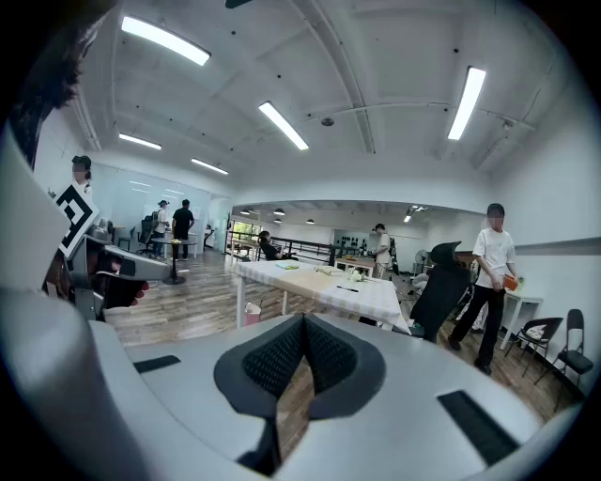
Quick one: depth of point (x=244, y=285)? No need to be exact. Answer: 1.2 m
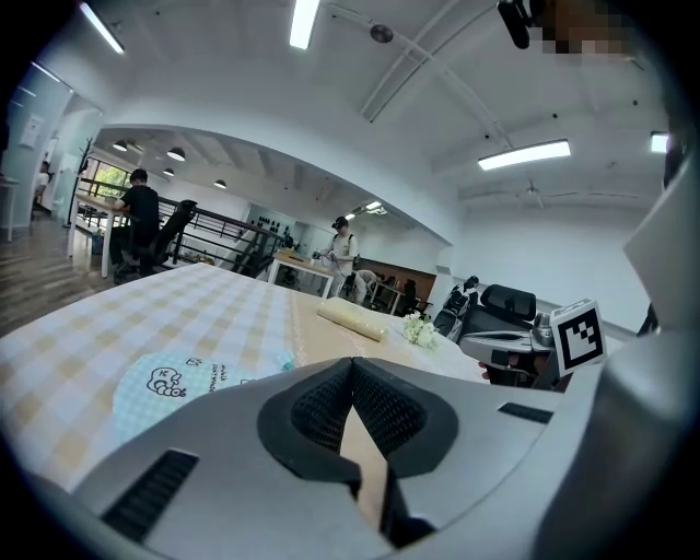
Quick one: depth of point (x=308, y=140)? No need to be exact. Answer: 2.0 m
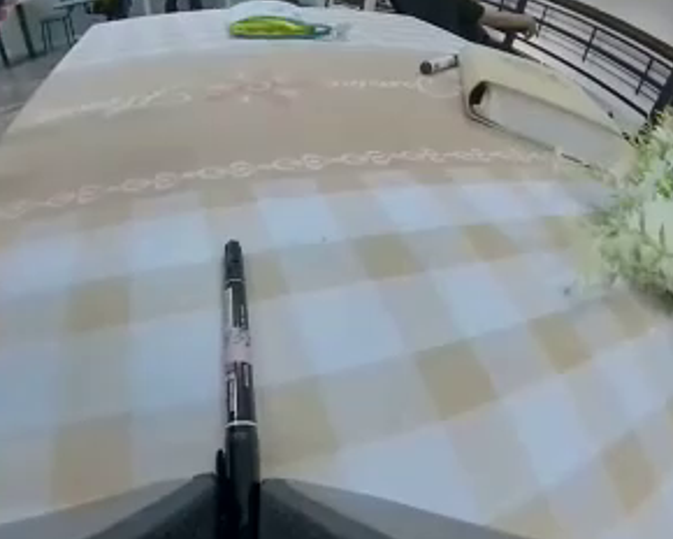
Quick one: depth of point (x=384, y=49)? No need to be exact. Answer: 0.5 m
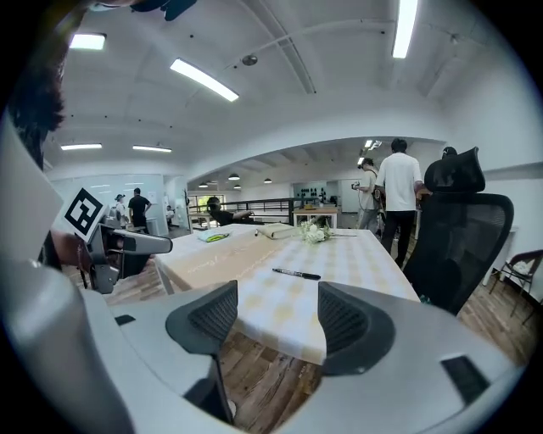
Quick one: depth of point (x=352, y=165)? No need to be exact. Answer: 4.1 m
